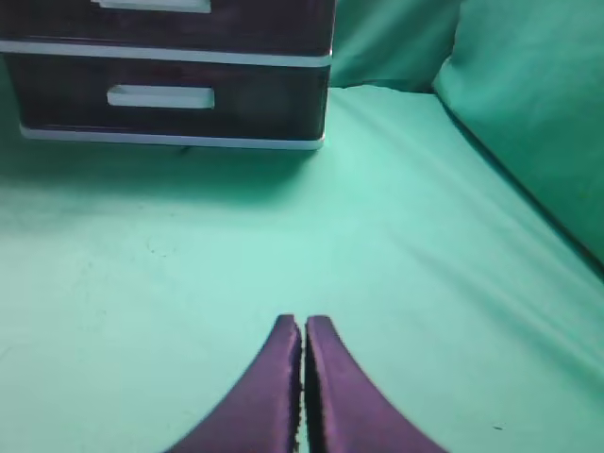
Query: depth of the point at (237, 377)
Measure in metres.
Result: 0.271 metres.
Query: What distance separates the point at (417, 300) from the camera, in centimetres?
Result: 33.1 centimetres or so.
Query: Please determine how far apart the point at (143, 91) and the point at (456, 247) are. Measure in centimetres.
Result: Somewhere around 32.0 centimetres.
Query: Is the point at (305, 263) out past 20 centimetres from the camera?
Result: Yes.
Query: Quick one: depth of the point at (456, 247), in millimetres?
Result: I'd say 383 millimetres.
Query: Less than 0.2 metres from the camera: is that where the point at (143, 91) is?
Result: No.
